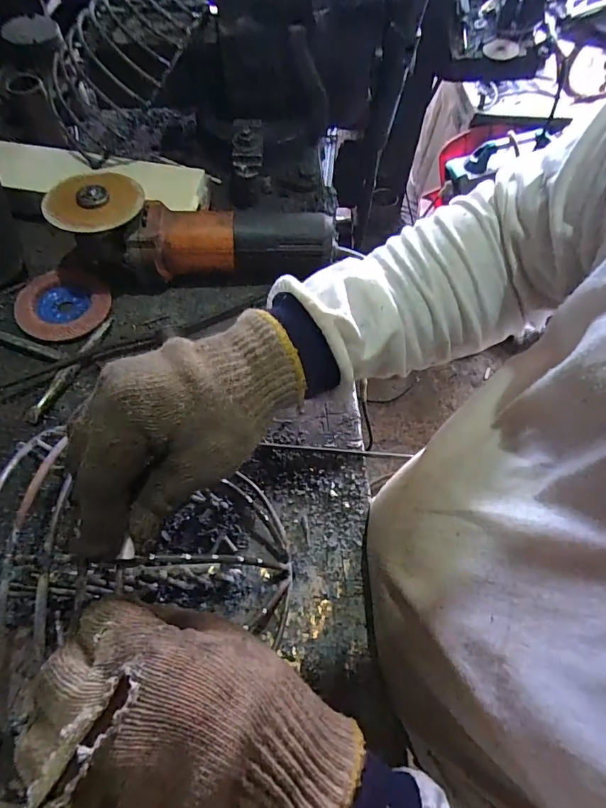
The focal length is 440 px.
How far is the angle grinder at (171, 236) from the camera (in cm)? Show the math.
Edge pixels: (41, 205), (331, 262)
Actual span ≈ 31.2 cm
Apparent span = sqrt((331 - 41)^2 + (262 - 205)^2) = 296 px
Distance = focal length * actual span / apparent span = 440 * 31.2 / 296 = 46.4 cm
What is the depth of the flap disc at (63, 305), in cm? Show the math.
Edge pixels: (13, 305), (111, 305)
Actual span ≈ 10.5 cm
Apparent span = 111 - 13 = 98 px
Distance = focal length * actual span / apparent span = 440 * 10.5 / 98 = 47.1 cm
